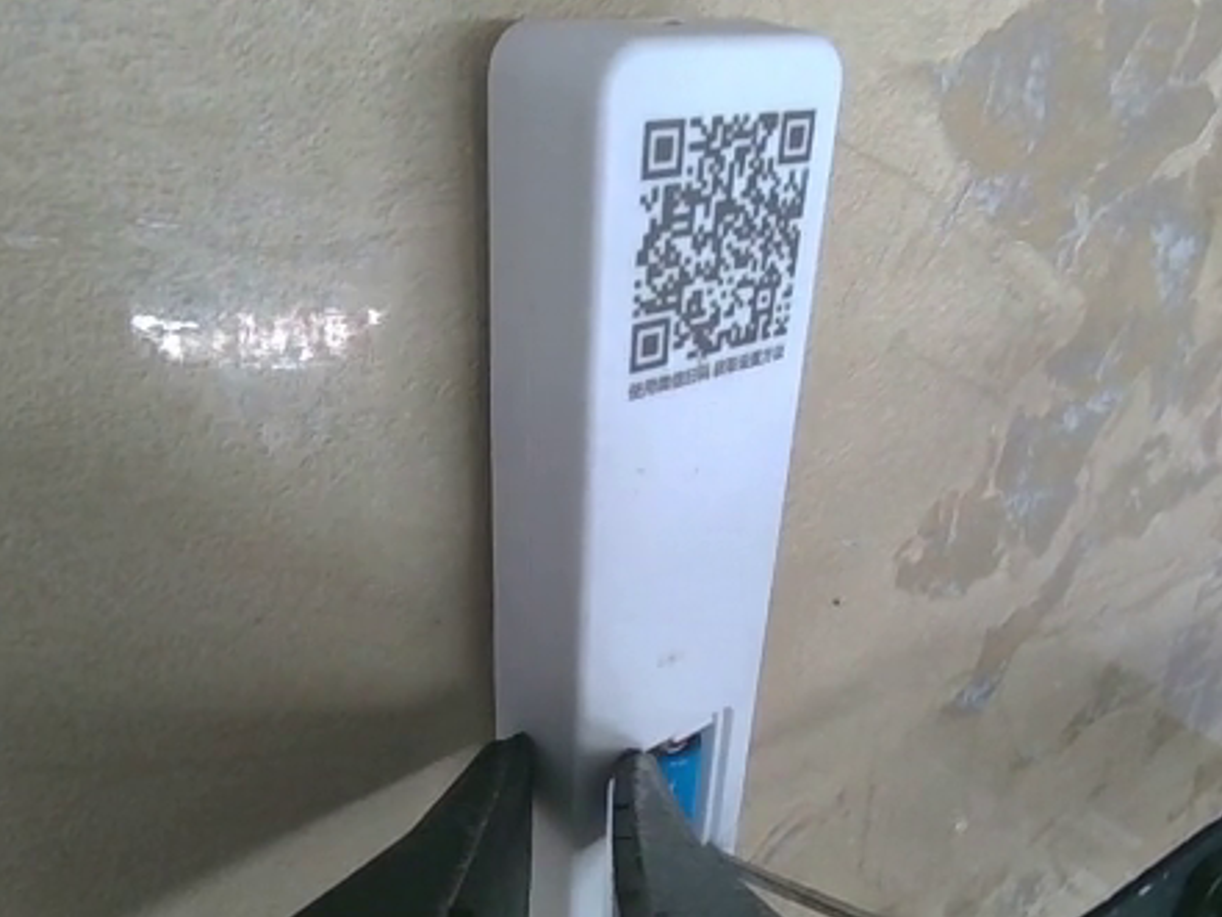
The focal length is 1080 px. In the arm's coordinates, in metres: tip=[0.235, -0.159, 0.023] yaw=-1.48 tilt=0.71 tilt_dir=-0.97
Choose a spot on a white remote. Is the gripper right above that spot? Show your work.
White remote: at (669, 414)
Going straight down, the gripper lands at: (570, 766)
Offset right in the image ~ 0.008 m
Offset up in the image ~ 0.053 m
Image right, in the arm's axes = (cos(yaw), sin(yaw)) = (cos(-1.48), sin(-1.48)) = (0.091, -0.996)
Image up, in the arm's axes = (-sin(yaw), cos(yaw)) = (0.996, 0.091)
Move = offset right * image right + offset up * image up = 0.008 * (0.091, -0.996) + 0.053 * (0.996, 0.091) = (0.054, -0.003) m
New position = tip + move = (0.235, -0.159) + (0.054, -0.003) = (0.289, -0.162) m
Distance to move = sqrt(0.054**2 + (-0.003)**2) = 0.054 m
Lined up (within 0.02 m)? 0.054 >= 0.02, so no
